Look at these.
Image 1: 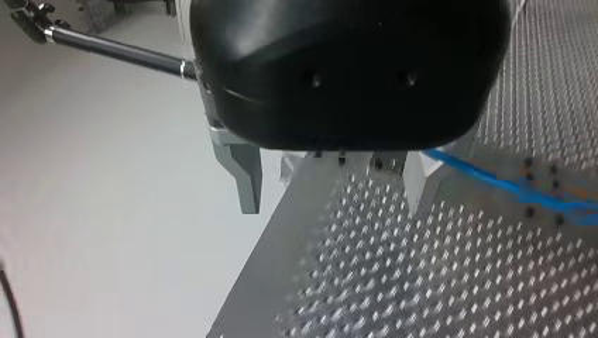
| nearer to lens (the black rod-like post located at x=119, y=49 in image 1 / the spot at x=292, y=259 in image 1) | The spot at x=292, y=259 in image 1. |
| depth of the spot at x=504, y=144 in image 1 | 55 cm. |
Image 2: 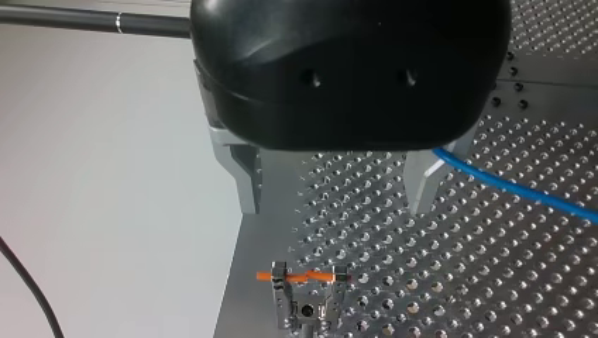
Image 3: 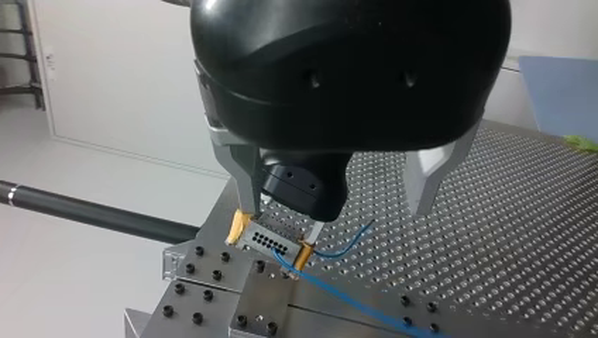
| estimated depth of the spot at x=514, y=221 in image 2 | 39 cm. |
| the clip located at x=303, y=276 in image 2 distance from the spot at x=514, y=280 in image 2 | 25 cm. |
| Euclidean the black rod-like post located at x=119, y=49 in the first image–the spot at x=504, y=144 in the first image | 61 cm. |
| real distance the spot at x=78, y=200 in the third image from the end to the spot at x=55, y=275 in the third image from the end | 27 cm. |
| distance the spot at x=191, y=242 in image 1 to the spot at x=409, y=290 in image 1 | 98 cm. |
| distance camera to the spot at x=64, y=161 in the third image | 174 cm. |
